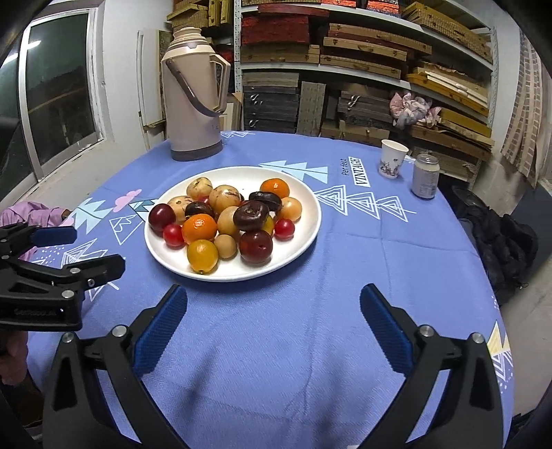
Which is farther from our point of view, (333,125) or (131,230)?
(333,125)

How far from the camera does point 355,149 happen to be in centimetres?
61.0

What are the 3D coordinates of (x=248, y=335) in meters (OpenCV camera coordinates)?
(-0.025, 0.108, 0.192)

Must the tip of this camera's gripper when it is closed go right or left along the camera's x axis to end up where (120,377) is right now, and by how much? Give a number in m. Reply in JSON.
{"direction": "left", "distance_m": 0.046}

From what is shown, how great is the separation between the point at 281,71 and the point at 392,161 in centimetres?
117.6

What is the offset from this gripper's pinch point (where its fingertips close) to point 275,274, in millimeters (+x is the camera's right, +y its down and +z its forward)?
(2, 20, 124)

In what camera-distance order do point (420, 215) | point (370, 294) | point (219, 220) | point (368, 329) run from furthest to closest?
point (420, 215), point (219, 220), point (368, 329), point (370, 294)

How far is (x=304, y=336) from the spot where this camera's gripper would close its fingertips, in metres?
0.100

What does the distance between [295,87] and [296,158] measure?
99.9 cm

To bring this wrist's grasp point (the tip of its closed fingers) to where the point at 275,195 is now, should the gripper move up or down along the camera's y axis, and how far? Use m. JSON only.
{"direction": "up", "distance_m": 0.078}

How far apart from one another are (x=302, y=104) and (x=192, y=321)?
1438 mm

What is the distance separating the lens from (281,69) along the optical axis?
113.9 centimetres

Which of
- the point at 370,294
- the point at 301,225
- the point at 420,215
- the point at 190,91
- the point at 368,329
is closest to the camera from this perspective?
the point at 370,294

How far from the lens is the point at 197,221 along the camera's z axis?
25.4 cm

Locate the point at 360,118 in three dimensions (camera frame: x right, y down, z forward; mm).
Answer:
(576, -715, 1178)

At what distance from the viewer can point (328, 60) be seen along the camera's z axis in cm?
98.7

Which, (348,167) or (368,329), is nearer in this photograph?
(368,329)

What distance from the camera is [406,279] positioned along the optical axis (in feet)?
0.781

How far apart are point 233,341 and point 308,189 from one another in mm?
244

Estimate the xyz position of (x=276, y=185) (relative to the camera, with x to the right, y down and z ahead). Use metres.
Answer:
(0.005, -0.064, 0.320)

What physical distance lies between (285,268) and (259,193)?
0.100 m

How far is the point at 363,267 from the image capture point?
0.258 meters

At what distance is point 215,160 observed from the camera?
522 mm

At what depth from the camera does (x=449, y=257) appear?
0.850ft

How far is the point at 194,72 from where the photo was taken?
0.392 meters

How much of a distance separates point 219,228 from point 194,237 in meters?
0.037

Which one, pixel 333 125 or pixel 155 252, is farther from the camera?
pixel 333 125
